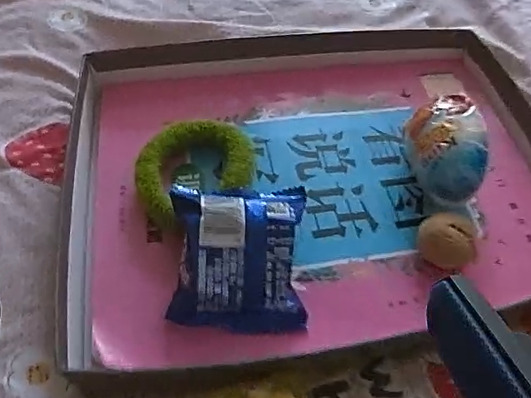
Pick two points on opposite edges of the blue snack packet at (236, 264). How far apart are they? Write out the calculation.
True size ~ 7.1 cm
Endpoints: (235, 330), (239, 190)
Apparent size = sqrt((239 - 235)**2 + (330 - 190)**2) = 140 px
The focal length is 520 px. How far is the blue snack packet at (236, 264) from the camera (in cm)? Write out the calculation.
Depth = focal length * true size / apparent size = 520 * 7.1 / 140 = 26.4 cm
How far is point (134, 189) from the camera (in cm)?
30.8
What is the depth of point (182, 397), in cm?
21.8
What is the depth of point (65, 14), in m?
0.433
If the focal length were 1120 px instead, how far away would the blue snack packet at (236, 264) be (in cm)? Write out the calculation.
Depth = focal length * true size / apparent size = 1120 * 7.1 / 140 = 56.8 cm
